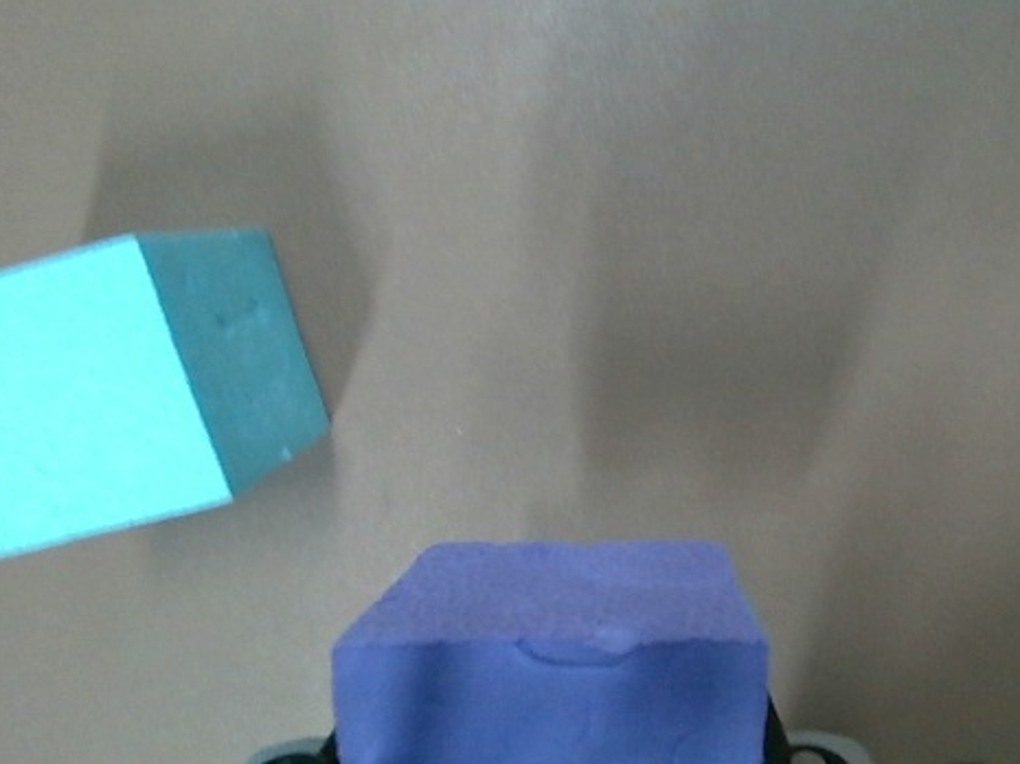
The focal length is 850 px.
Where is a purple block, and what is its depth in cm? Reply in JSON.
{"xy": [549, 705], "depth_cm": 10.8}
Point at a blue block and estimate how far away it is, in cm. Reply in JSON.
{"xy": [117, 383], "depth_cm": 17.9}
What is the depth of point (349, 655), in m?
0.108
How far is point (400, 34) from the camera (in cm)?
22.0
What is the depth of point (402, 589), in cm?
12.9
